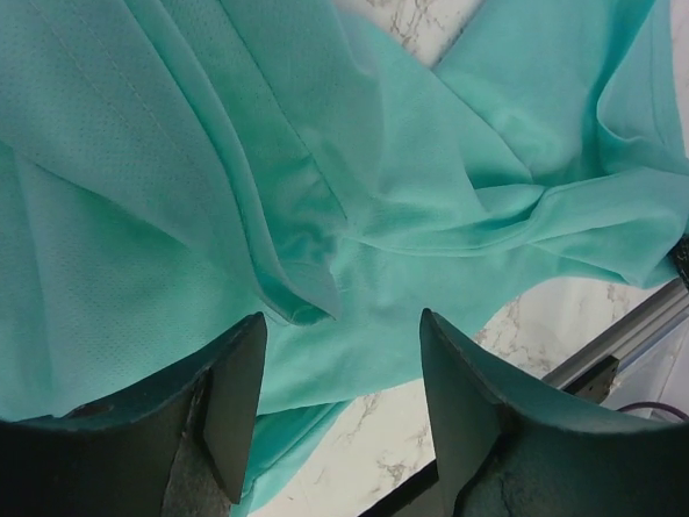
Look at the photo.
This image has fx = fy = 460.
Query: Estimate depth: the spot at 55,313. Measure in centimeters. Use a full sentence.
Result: The spot at 55,313 lies at roughly 13.8cm from the camera.
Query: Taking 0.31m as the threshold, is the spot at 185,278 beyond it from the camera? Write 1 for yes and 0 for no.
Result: 0
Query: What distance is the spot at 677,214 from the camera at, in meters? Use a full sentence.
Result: The distance between the lens and the spot at 677,214 is 0.266m.
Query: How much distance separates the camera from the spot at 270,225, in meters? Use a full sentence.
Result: The depth of the spot at 270,225 is 0.160m.
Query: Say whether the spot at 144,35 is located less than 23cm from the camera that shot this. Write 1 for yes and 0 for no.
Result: 1
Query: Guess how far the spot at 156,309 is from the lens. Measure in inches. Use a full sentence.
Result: The distance from the camera to the spot at 156,309 is 5.9in.
